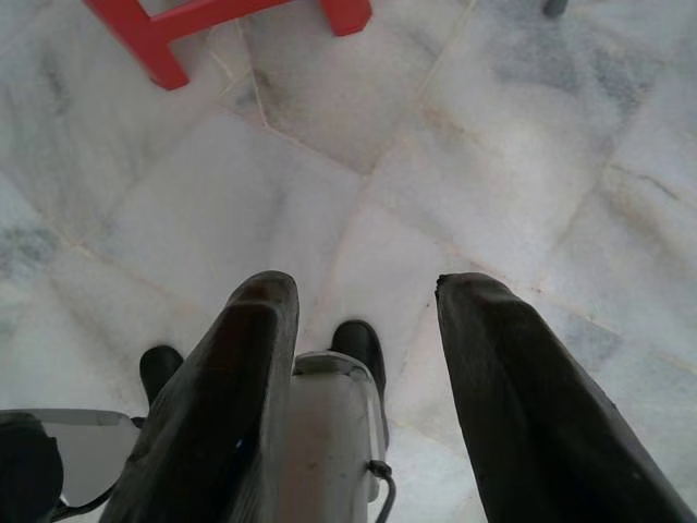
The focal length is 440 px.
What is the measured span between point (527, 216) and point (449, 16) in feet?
1.004

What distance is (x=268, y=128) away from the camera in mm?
647

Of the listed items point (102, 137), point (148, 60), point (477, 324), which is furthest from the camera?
point (102, 137)

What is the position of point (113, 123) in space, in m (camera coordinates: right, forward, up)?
(-0.355, 0.670, 0.201)

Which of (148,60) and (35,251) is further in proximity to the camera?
(35,251)

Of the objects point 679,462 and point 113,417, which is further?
point 679,462

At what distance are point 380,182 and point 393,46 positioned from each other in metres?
0.198

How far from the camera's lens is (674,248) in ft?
1.972

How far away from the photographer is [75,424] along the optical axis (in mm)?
353

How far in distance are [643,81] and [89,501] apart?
794 mm

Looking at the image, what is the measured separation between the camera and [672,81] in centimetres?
60.1

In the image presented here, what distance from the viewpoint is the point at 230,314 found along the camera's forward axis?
0.246 ft

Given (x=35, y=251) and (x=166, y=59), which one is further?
(x=35, y=251)

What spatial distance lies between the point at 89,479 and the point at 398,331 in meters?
0.399

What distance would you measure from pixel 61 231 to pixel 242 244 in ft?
0.950

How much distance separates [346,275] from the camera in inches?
24.96

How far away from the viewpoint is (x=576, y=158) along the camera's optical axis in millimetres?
612

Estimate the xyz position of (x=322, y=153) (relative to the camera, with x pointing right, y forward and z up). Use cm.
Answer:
(-3.4, 64.0, 14.8)

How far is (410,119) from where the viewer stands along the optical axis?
2.065ft

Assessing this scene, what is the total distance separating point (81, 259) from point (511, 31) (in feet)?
2.368

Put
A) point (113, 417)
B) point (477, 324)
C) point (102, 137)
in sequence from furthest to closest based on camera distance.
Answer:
point (102, 137) > point (113, 417) > point (477, 324)

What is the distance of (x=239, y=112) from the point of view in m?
0.651

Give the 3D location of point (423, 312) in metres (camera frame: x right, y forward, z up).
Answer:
(0.109, 0.623, -0.081)
